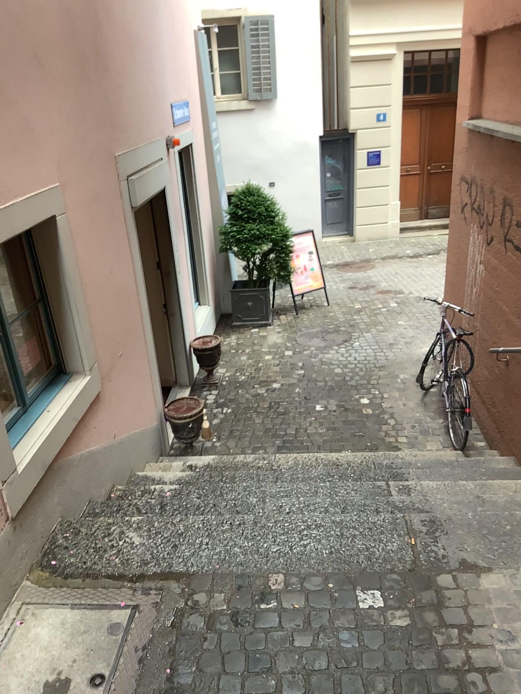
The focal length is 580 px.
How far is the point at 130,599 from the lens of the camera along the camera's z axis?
244cm

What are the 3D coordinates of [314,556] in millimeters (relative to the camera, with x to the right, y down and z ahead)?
(247, 964, 2582)

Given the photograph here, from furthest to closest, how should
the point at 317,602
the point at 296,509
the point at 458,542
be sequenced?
the point at 296,509, the point at 458,542, the point at 317,602

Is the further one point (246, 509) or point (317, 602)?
point (246, 509)

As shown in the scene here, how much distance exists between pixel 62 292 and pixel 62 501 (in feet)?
3.66

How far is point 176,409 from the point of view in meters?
4.93

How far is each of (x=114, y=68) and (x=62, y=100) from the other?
3.95 ft

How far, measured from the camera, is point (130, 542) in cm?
276

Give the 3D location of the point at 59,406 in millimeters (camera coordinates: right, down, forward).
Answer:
(-1027, 346, 2984)

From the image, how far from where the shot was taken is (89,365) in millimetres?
3404

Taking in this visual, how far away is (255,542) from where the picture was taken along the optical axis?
2.71m

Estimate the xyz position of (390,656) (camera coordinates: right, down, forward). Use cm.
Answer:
(47, 114, 209)

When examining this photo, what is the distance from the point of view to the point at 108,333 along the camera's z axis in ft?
12.4

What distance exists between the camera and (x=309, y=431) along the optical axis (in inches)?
197

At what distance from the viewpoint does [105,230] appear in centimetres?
377

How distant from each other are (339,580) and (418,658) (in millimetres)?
450

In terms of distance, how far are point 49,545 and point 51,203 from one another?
165 cm

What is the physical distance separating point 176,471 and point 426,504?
1.82 metres

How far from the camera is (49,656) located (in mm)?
2186

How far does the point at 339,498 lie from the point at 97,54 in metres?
3.16

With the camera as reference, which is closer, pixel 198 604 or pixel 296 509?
pixel 198 604

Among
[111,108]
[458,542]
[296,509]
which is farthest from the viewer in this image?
[111,108]

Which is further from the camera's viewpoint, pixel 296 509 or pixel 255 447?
pixel 255 447
